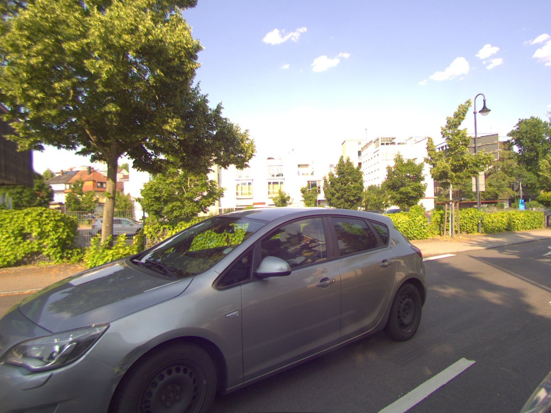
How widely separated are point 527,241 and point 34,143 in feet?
56.9

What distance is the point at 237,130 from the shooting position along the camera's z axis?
9980 millimetres

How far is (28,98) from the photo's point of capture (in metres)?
5.71

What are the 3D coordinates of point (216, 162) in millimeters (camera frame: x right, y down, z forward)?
(-1694, -1218, 9911)

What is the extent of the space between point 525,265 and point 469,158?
675 centimetres

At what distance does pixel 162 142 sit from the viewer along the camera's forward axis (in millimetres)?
7486

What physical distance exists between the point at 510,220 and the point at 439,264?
1320 cm

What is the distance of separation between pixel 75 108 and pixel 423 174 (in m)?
24.2

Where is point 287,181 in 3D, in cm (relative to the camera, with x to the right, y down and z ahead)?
(260, -506, 7211)

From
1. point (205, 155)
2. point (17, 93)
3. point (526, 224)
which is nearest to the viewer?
point (17, 93)

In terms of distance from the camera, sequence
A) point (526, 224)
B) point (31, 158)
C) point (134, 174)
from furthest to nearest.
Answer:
1. point (134, 174)
2. point (31, 158)
3. point (526, 224)

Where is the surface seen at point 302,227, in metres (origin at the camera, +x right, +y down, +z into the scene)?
(0.28, 0.21, 3.48)

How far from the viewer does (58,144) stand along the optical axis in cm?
942

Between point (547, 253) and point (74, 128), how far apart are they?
13685 millimetres

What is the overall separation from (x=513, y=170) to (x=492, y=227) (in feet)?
244

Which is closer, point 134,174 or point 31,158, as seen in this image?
point 31,158

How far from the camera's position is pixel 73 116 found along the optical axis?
6809 mm

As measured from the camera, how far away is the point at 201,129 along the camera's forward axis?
30.3ft

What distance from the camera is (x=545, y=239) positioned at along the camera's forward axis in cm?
1426

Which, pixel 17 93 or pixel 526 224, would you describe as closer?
pixel 17 93

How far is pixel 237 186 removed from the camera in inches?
2860

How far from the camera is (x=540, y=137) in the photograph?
243 ft

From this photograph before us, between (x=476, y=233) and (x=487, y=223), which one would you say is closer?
(x=476, y=233)
